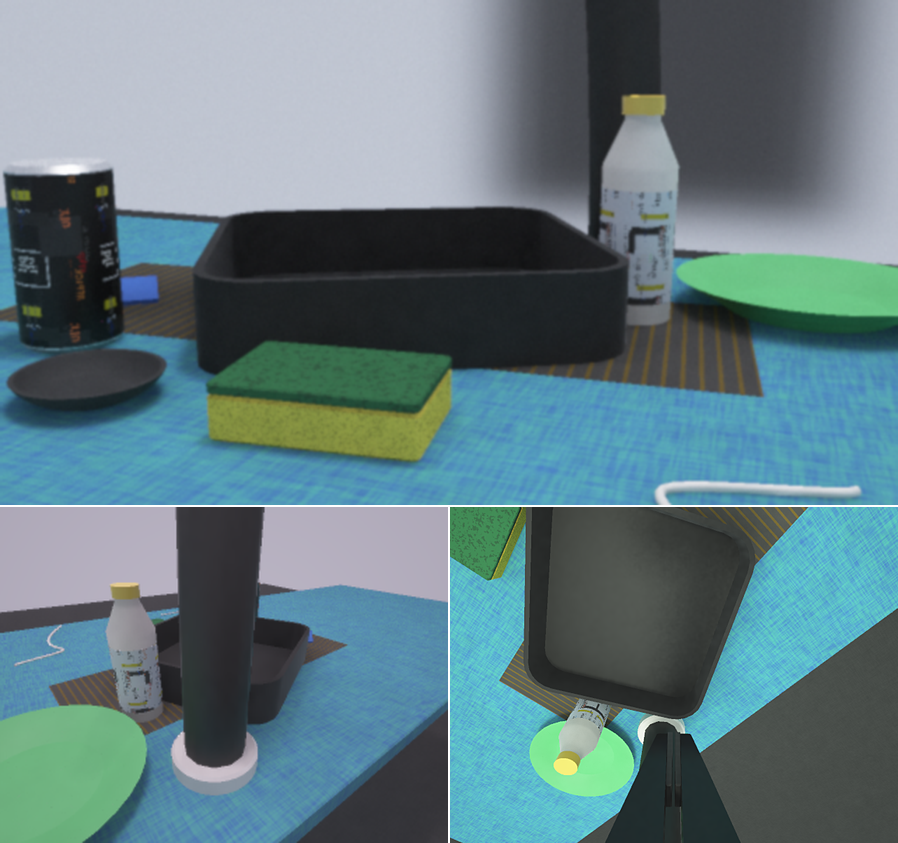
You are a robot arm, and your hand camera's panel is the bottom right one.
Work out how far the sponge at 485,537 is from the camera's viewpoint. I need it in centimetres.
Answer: ~33.9 cm
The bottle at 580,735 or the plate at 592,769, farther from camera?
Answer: the plate
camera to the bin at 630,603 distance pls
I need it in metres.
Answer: ~0.405 m
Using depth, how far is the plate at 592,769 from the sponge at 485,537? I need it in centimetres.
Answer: ~44.5 cm
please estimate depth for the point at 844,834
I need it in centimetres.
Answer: ~201.7 cm
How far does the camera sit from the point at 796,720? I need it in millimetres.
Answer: ~1520 mm
